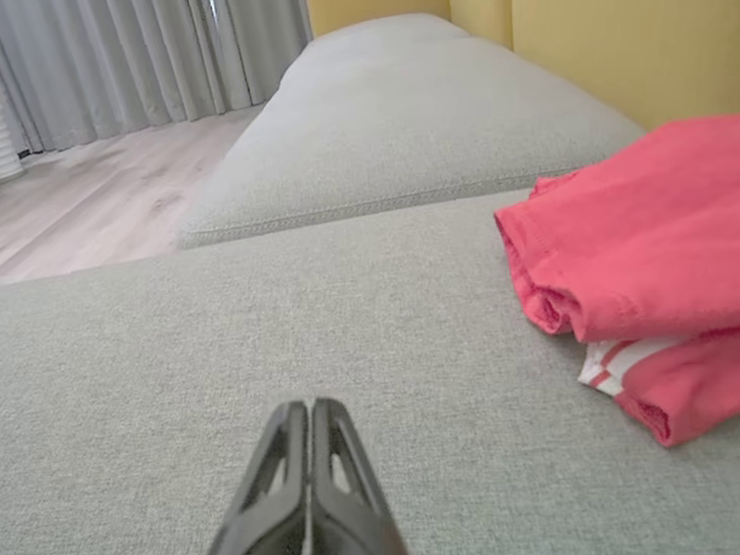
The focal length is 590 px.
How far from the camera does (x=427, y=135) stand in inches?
27.75

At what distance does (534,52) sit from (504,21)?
32.9cm

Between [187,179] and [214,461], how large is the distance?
225.7 cm

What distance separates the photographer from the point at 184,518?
0.656 ft

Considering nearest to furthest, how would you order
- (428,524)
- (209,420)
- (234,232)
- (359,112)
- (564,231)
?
1. (428,524)
2. (209,420)
3. (564,231)
4. (234,232)
5. (359,112)

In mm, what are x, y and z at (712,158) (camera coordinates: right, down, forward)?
(146, -50, 280)

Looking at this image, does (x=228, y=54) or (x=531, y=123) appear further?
(x=228, y=54)

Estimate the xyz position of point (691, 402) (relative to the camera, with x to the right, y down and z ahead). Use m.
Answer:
(0.106, 0.042, 0.203)

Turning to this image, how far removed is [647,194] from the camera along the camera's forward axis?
286 mm

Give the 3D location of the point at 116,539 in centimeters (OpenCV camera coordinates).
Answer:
(-9.2, 9.5, 19.6)

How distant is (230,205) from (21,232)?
1.807m

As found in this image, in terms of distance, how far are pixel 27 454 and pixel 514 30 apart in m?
1.509

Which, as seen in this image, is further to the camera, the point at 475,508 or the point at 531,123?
the point at 531,123

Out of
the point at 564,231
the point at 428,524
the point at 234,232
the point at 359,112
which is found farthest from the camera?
the point at 359,112

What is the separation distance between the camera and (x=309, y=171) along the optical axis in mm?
690

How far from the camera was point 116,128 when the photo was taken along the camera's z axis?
367.7 centimetres

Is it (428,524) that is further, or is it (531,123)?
(531,123)

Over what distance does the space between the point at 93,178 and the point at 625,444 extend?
2.847 metres

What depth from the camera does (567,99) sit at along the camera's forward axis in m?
0.793

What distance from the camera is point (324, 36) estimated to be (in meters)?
2.493

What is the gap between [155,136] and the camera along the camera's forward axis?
3.352 m

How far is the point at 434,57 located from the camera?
120.6 cm

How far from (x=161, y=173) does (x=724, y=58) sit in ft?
7.379
